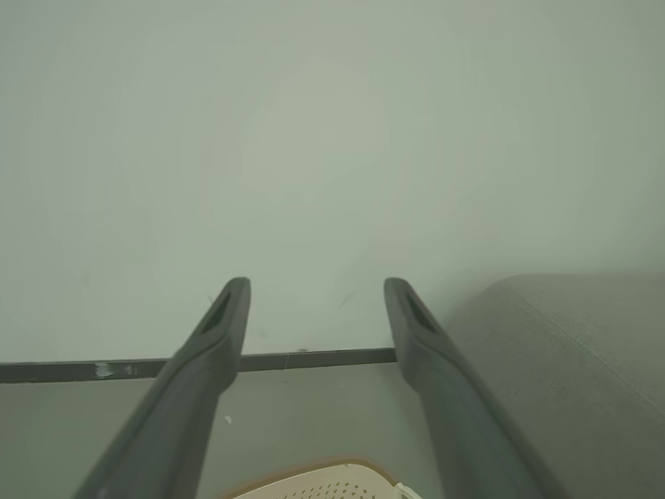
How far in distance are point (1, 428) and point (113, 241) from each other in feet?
1.078

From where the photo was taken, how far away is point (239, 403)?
24.66 inches

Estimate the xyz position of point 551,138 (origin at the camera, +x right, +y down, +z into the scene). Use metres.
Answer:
(0.406, -0.206, 0.620)

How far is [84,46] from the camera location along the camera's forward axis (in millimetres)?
368

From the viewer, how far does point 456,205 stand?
64.6 cm

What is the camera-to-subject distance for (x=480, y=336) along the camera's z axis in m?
0.617

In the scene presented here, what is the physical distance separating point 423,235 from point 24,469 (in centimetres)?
73.0

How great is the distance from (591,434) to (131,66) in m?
0.747

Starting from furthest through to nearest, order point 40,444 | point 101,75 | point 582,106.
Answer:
point 582,106, point 40,444, point 101,75

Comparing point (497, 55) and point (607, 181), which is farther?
point (607, 181)

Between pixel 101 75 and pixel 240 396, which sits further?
pixel 240 396

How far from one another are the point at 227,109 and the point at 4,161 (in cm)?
29.2

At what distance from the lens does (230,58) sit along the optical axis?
41.8cm

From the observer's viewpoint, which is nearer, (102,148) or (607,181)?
(102,148)

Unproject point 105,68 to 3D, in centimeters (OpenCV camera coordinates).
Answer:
(-27.4, -21.9, 38.5)

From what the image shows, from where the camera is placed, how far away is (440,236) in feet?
2.225

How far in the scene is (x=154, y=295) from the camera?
0.569 m

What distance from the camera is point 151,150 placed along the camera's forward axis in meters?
0.448

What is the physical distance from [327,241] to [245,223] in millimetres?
149

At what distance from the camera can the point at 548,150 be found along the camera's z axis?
0.633m

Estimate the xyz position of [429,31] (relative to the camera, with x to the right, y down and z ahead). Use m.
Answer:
(0.137, -0.309, 0.467)

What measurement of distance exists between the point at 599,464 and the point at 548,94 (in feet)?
1.833

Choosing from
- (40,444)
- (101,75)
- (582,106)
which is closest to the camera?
(101,75)
